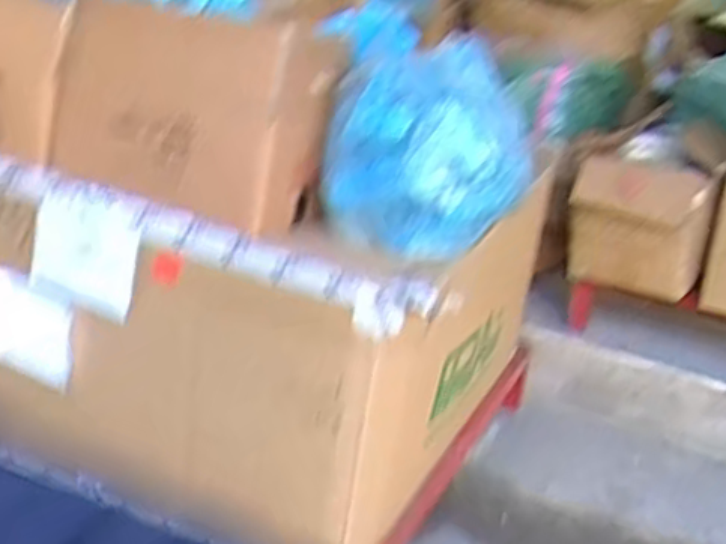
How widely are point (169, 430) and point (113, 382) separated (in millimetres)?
125

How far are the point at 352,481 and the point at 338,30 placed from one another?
2.468ft

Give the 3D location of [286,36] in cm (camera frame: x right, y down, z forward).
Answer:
(-10.9, -33.3, 132.9)

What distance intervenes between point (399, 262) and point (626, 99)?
123.6 centimetres

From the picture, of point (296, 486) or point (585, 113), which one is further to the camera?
point (585, 113)

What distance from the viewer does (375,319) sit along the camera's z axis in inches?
53.92

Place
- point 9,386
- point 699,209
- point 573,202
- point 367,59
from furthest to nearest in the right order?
point 573,202 → point 699,209 → point 9,386 → point 367,59

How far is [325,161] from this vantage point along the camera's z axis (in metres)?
1.495

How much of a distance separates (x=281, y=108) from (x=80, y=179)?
1.268 ft

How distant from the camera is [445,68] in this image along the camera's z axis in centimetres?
141.8

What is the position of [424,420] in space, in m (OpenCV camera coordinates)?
(0.105, 0.251, 1.593)

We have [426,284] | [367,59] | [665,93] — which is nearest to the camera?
[426,284]

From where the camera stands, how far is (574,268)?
2.242 metres

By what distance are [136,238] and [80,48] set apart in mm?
316

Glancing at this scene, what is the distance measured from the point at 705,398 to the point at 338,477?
117.4cm

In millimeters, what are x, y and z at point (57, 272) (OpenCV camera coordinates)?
(-510, 1, 1569)

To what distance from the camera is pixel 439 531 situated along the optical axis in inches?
82.24

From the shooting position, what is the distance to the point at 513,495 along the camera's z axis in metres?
2.086

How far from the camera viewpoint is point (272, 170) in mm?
1400

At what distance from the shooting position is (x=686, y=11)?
7.756ft

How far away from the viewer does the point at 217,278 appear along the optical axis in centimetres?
143.5

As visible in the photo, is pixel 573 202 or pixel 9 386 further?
pixel 573 202

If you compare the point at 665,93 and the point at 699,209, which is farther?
the point at 665,93
